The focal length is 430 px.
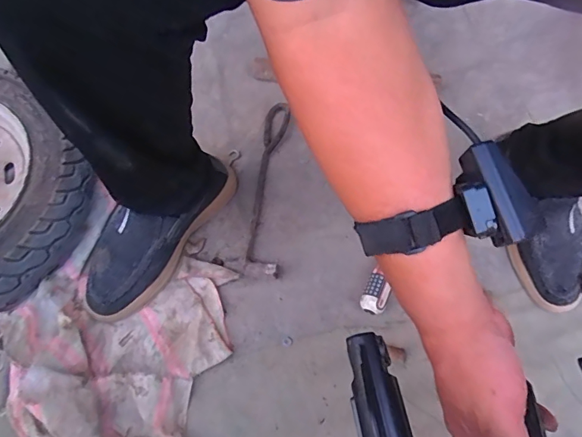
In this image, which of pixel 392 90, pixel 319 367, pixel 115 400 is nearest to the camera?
pixel 392 90

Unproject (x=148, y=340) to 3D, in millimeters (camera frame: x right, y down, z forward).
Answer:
(-183, 157, 550)

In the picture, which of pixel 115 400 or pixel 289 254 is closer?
pixel 115 400

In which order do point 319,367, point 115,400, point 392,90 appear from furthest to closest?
point 319,367, point 115,400, point 392,90

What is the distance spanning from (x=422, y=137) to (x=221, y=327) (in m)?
0.396

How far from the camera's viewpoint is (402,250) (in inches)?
10.67

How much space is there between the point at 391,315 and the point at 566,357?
0.787 ft

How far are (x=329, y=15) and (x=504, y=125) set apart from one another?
592mm

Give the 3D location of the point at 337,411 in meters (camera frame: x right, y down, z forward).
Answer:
(0.058, 0.241, 0.536)

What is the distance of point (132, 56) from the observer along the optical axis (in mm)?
337

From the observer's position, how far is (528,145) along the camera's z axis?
554mm

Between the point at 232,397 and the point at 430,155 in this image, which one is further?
the point at 232,397

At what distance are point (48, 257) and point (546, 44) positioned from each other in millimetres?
894

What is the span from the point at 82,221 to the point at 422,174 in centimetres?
48.3

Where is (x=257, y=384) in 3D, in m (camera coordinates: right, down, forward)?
(-0.043, 0.214, 0.551)

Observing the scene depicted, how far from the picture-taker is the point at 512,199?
274mm

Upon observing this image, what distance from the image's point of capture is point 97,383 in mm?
504

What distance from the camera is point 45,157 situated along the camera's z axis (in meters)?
0.573

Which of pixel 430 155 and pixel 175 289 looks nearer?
pixel 430 155

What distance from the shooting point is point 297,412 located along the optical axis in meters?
0.535

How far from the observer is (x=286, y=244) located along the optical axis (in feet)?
2.028

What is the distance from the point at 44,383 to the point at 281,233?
0.339m

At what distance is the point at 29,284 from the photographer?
0.541m
